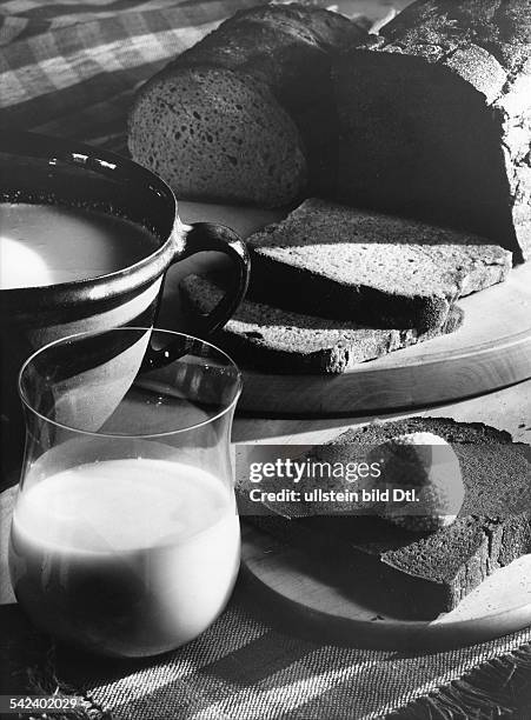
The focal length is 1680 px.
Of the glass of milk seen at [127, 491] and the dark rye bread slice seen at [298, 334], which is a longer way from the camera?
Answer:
the dark rye bread slice
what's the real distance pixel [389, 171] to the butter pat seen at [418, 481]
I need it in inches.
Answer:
14 inches
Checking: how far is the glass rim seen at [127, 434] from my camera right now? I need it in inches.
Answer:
20 inches
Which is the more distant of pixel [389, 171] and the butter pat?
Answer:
pixel [389, 171]
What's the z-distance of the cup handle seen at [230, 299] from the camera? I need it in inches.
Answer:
26 inches
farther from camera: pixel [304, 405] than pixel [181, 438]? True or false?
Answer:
true
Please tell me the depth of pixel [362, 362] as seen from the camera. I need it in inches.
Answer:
28 inches
